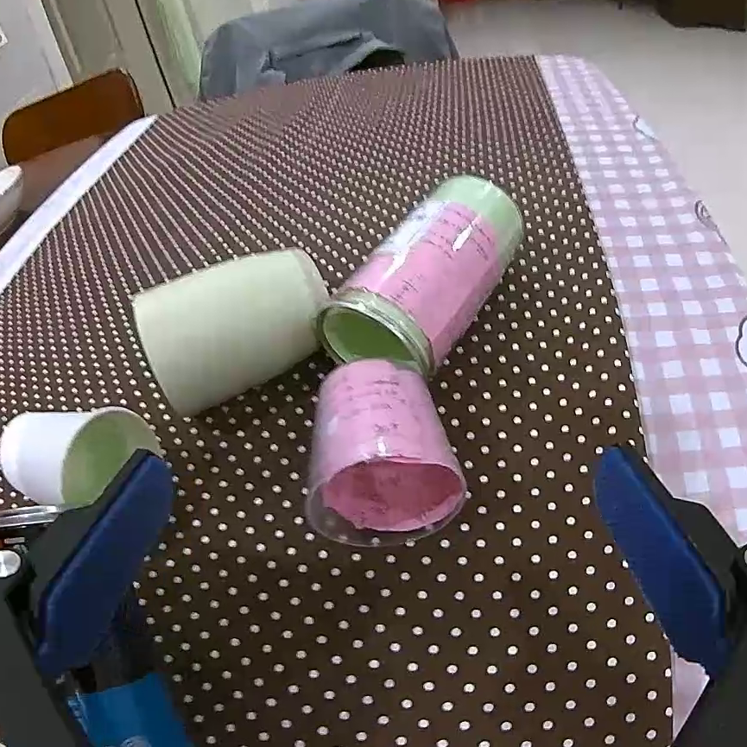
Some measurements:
Suppose someone pokes the pink checked strip so it slides right in the picture; does it go away from the centre or toward the centre of the frame? Answer: away from the centre
If this photo were printed and then turned round through a half circle, which side would the white paper cup at (55, 455) be on, left or right? Answer: right
To put the pink checked strip at the image centre by sliding the object itself, should it move right or left? Answer: left
Which would be the incorrect pick if the instruction was 'take the one on the right in this view', the pink cup at (386, 416) or the white paper cup at (55, 455)? Answer: the white paper cup
